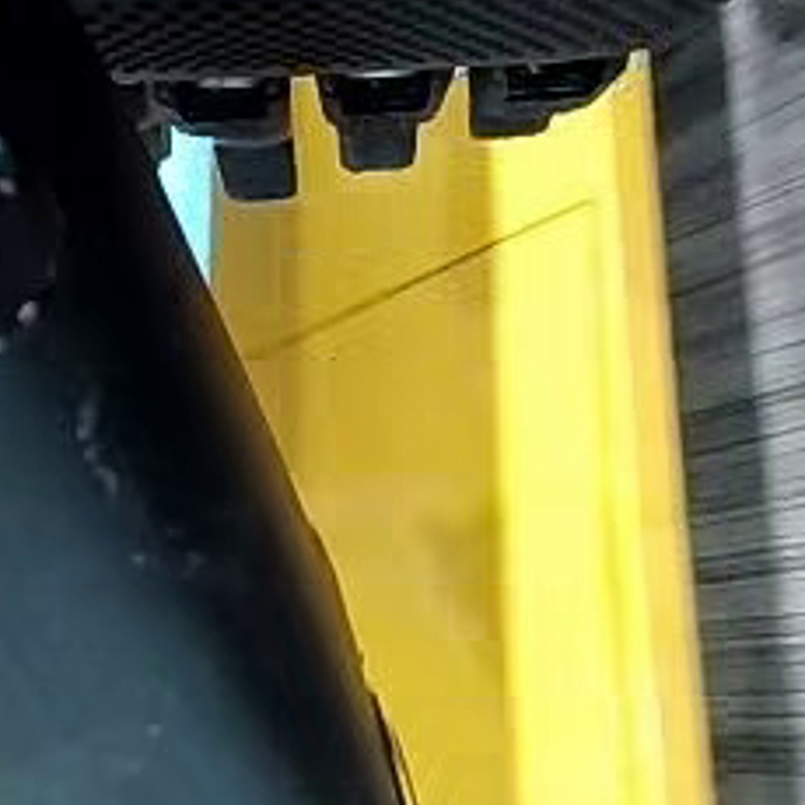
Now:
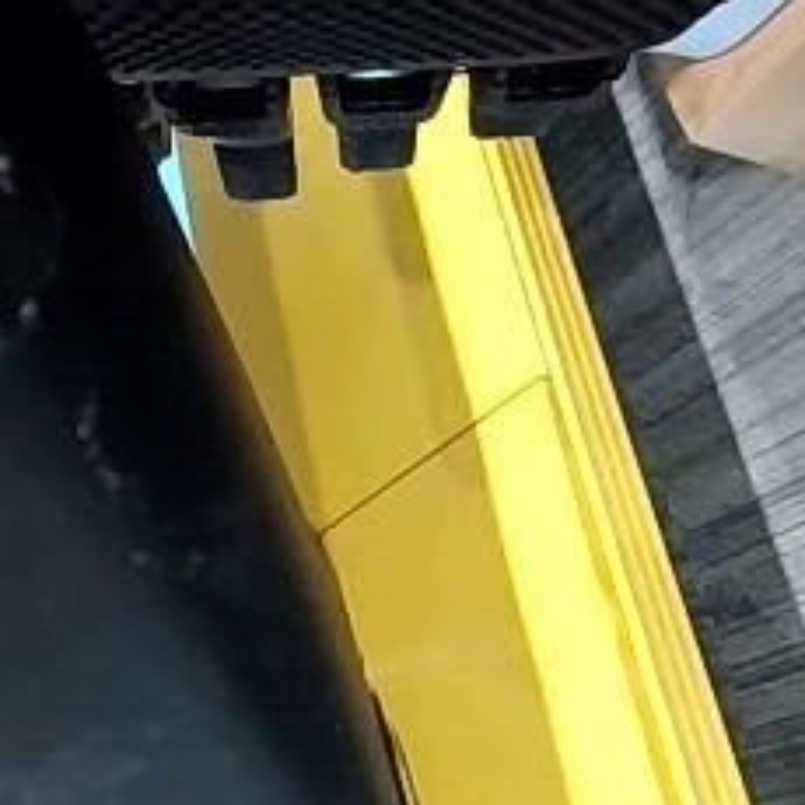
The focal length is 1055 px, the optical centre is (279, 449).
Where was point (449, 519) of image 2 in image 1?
[440, 348]
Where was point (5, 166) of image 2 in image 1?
on the gripper
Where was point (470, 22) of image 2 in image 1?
on the gripper
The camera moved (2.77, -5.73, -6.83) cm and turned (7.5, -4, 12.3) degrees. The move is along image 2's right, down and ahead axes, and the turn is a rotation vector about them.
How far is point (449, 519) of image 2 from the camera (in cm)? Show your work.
Same point in image 1: (440, 348)
Lens distortion: small
Corrected for the turn = (440, 348) rotated by (-7.5, 4, -12.3) degrees = (504, 445)
Parallax in y = 445 - 519 = -74 px
Pixels from centre = 445 - 449 = -4 px
Depth = (focal length * move down - pixels from centre * move ahead) / parallax = (1055 * (-5.73) - (-4) * (-6.83)) / (-74) = (-6045.15 - 27.32) / (-74) = -6072.47 / (-74) = 82.1 cm
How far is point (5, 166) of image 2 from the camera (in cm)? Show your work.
Same point in image 1: it moves with the camera, so can't triangulate
Depth by eye ~ 5.8 cm
